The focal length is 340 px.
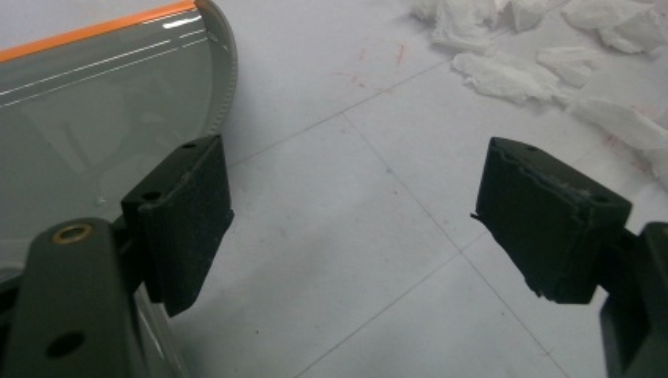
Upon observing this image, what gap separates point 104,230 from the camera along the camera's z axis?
2.73 inches

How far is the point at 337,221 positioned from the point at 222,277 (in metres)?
0.054

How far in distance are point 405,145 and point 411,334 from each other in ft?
0.300

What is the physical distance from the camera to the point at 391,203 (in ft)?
0.531

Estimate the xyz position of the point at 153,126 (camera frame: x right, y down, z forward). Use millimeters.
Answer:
(-91, -31, 171)

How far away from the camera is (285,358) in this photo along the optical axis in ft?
0.419

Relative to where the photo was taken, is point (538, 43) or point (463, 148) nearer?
point (463, 148)

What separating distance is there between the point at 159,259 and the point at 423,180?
0.128 m

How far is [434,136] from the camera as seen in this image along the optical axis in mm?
183

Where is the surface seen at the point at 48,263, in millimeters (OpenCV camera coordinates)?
(-51, 13, 60)

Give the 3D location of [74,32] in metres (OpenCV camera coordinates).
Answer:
(-0.149, -0.091, 0.195)

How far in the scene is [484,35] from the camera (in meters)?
0.219

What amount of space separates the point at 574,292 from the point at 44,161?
0.209m

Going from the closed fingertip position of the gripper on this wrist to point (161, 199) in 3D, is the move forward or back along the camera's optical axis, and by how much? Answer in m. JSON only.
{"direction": "back", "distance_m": 0.037}

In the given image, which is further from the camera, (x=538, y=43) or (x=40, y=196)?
(x=538, y=43)

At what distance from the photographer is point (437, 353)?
132 mm

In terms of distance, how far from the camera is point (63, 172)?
0.156m

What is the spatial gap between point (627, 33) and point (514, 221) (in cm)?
22.4

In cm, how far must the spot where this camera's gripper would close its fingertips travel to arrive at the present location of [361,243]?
5.3

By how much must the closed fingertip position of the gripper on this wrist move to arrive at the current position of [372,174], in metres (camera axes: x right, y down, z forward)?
(0.014, -0.003, 0.061)

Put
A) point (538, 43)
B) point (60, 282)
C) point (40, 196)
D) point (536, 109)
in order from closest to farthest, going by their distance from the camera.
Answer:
point (60, 282) < point (40, 196) < point (536, 109) < point (538, 43)

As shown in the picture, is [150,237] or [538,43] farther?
[538,43]

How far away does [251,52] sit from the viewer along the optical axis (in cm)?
20.2

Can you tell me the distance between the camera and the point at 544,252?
80 mm

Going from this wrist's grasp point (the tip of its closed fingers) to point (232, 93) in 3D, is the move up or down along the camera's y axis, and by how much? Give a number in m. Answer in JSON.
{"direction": "up", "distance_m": 0.035}

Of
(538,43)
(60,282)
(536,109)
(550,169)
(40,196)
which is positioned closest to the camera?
(60,282)
